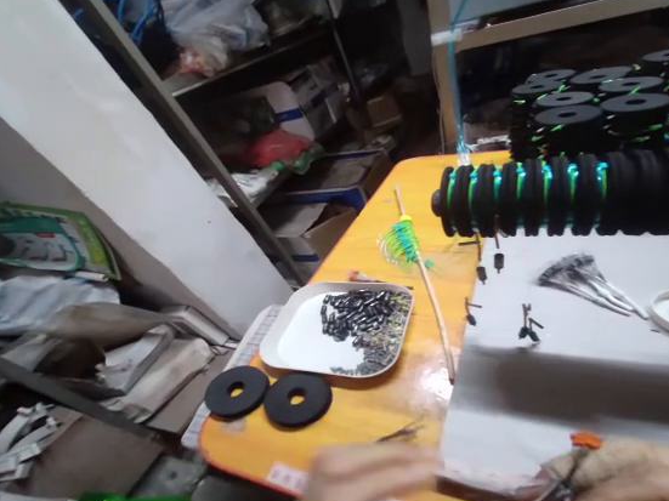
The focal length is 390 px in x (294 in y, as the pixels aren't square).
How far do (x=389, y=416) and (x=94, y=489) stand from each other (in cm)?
78.7

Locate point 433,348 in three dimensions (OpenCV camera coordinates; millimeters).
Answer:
(88, 114, 336)

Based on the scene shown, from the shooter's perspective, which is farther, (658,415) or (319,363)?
(319,363)

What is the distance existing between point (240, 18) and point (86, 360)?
113.2 cm

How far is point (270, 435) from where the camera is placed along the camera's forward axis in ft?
1.01

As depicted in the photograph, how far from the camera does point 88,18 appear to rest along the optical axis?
2.417 ft

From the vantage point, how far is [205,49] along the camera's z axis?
0.88 meters

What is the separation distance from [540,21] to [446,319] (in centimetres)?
59.8

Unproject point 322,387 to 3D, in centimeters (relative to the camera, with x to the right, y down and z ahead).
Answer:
(-0.9, 15.3, 32.3)

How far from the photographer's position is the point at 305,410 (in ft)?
1.01

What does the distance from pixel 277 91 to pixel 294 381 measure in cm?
127.8

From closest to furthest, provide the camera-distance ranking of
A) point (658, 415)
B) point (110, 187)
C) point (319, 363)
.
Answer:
point (658, 415), point (319, 363), point (110, 187)

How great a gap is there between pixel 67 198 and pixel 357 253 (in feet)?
1.84

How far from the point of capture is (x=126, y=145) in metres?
0.75

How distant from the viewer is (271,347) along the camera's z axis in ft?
1.28

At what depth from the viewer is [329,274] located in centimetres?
46.8

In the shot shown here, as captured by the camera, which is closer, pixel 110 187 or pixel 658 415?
pixel 658 415

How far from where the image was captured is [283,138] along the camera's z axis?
1254 millimetres

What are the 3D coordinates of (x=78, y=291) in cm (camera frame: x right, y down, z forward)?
(-54.0, 11.6, 84.1)

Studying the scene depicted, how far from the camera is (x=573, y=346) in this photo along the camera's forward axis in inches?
11.25

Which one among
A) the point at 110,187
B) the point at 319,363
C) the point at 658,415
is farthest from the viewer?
the point at 110,187

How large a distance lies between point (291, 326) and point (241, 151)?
101.0cm
